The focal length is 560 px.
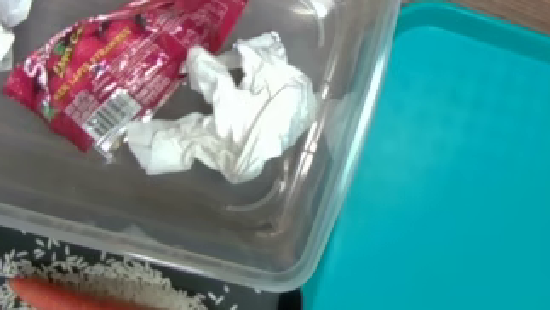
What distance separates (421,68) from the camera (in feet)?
1.214

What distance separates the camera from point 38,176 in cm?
35.5

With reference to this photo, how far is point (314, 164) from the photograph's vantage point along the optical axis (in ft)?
1.178

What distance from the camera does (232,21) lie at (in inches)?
13.07

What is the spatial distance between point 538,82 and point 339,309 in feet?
0.697

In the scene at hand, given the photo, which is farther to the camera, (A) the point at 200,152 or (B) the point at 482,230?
(B) the point at 482,230

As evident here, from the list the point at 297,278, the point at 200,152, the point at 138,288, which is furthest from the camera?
the point at 138,288

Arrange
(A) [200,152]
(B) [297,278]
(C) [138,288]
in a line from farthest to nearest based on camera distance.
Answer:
(C) [138,288] → (A) [200,152] → (B) [297,278]

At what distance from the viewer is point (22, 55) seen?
355 mm

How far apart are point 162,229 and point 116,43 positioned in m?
0.114

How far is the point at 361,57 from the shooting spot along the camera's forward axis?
0.302 metres

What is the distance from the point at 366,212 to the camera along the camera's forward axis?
0.373 m

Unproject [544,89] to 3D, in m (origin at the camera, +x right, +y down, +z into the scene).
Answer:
(0.192, -0.047, 0.374)

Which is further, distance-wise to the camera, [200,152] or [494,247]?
[494,247]

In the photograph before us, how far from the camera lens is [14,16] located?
0.334 metres

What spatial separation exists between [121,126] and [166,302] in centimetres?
11.6

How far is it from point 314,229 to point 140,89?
0.475ft

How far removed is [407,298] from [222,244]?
135 mm

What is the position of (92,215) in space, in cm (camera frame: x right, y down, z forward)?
(-10.6, 3.6, 34.5)

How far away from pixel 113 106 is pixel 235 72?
0.248 feet

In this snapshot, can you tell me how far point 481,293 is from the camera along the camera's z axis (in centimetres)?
37.9

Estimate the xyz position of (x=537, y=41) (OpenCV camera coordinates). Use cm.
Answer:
(17.9, -7.8, 35.9)

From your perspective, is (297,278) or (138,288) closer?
(297,278)
